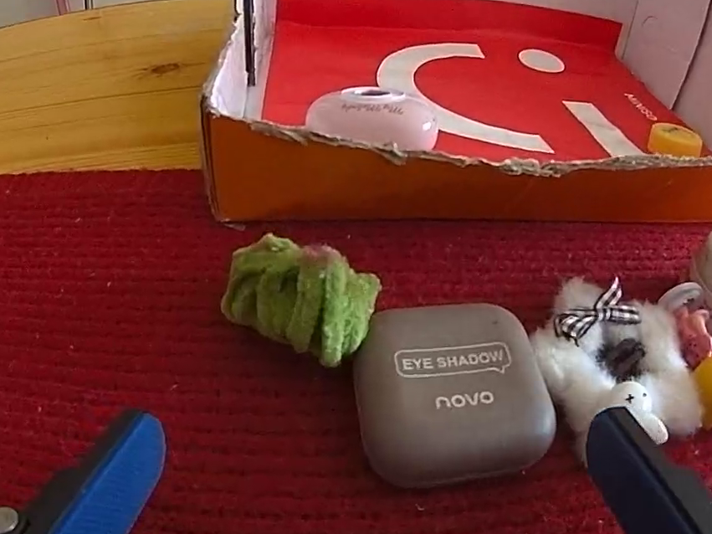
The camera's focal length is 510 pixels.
Input: Does a leftward nudge carry the cardboard box at x=687, y=11 away from the centre or toward the centre of the image?
Output: Toward the centre
Input: To slide the cardboard box at x=687, y=11 toward the centre of the photo, which side of it should you push on, right or left?
Output: Right
